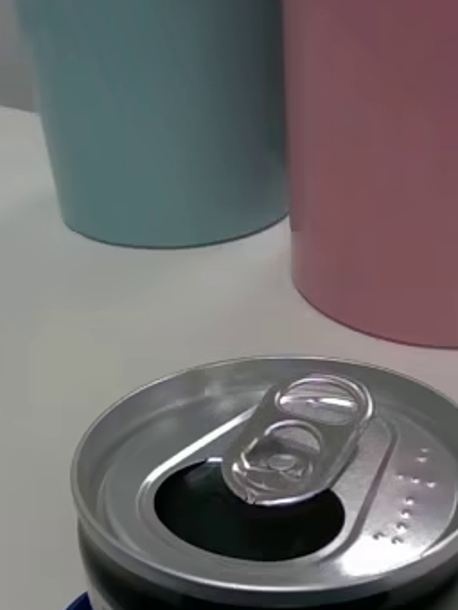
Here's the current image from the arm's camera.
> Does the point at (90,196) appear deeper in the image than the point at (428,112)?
yes
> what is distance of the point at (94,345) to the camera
12.6 inches
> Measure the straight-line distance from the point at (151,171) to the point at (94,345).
4.3 inches
